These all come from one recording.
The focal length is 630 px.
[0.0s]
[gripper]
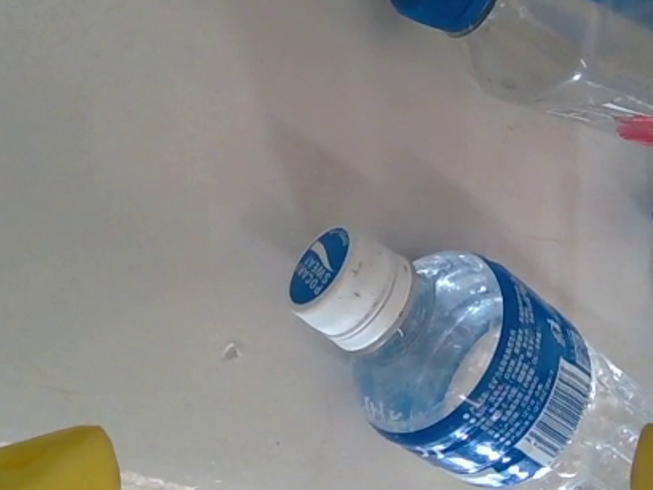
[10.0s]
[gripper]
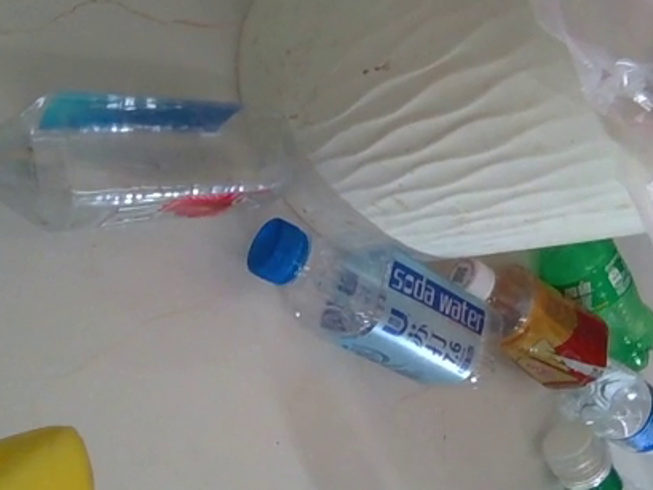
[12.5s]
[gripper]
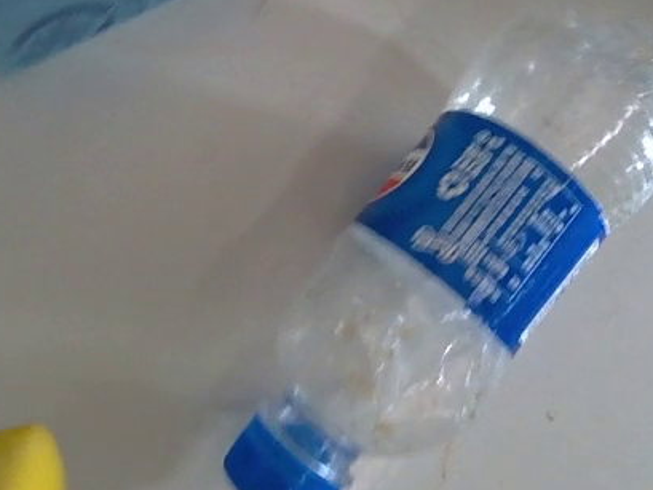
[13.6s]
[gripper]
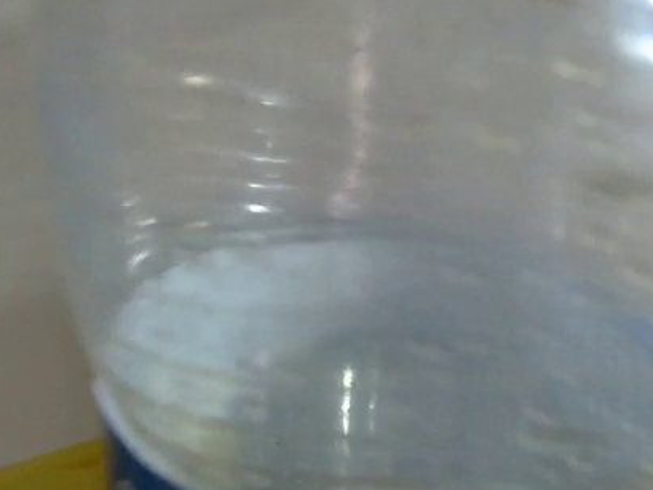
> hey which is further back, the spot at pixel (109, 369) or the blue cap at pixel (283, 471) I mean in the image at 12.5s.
the spot at pixel (109, 369)
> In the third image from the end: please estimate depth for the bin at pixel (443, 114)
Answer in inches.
10 inches
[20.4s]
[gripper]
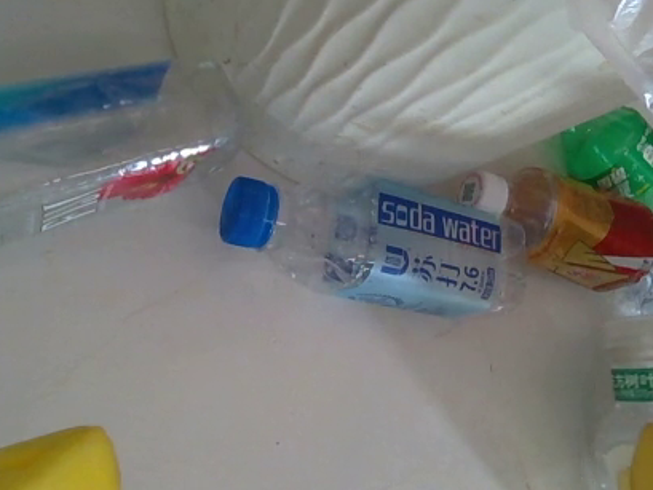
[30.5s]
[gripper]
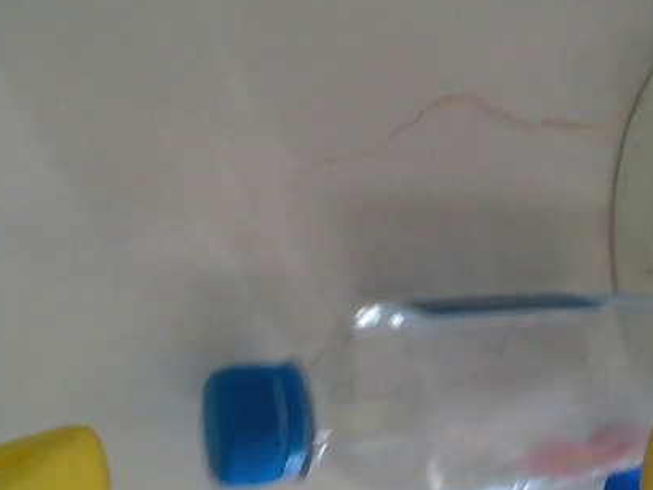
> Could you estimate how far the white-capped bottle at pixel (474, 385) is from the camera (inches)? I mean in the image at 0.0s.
7 inches
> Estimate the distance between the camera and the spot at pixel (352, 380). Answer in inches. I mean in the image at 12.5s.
6 inches
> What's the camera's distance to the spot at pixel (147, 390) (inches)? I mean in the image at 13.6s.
4 inches
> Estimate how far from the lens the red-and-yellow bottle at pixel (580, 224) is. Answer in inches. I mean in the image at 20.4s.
14 inches
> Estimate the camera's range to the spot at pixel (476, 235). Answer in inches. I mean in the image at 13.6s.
4 inches
